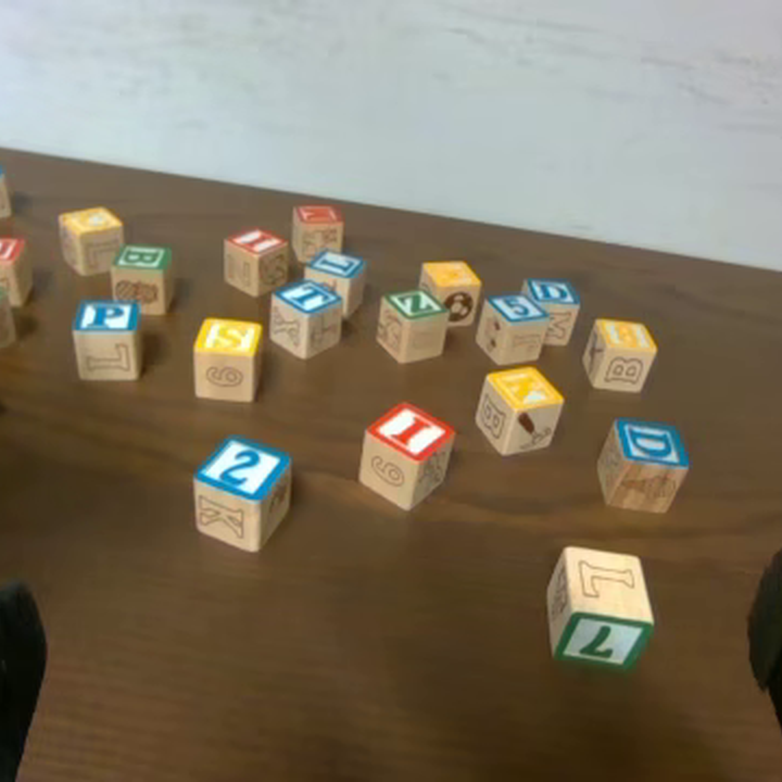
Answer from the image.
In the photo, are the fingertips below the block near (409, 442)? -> Yes.
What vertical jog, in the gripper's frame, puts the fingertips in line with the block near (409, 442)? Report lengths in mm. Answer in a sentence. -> In the gripper's frame, the vertical correction needed to align with the block near (409, 442) is 79 millimetres down.
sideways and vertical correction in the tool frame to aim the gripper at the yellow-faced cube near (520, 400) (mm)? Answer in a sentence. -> The in-plane displacement from the gripper axis to the yellow-faced cube near (520, 400) amounts to 61 millimetres to the right and 77 millimetres down.
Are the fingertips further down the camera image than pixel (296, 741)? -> No.
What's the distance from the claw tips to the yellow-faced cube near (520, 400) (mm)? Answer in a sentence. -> The yellow-faced cube near (520, 400) lies roughly 259 millimetres from the fingertips.
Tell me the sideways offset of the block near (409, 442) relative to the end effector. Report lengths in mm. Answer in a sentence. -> Relative to the jaws, the side-to-side position of the block near (409, 442) is 7 millimetres to the right.
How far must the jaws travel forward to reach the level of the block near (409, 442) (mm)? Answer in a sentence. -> For the fingertips to be even with the block near (409, 442), the arm must advance 200 millimetres.
